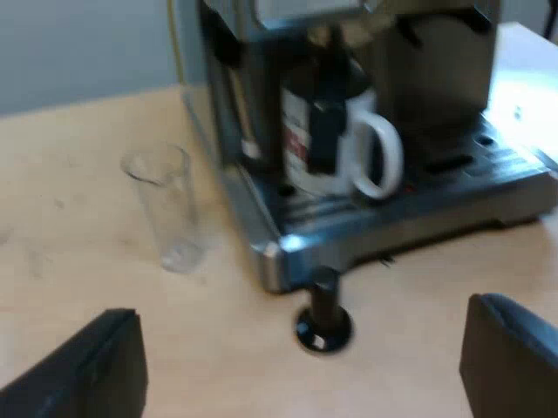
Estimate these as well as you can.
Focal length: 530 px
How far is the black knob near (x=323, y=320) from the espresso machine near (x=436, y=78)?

28.9 cm

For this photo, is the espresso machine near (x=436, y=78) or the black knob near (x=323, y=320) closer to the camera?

The black knob

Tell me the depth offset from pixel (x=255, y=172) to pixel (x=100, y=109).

19.7 cm

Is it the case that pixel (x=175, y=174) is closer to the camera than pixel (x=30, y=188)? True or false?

True

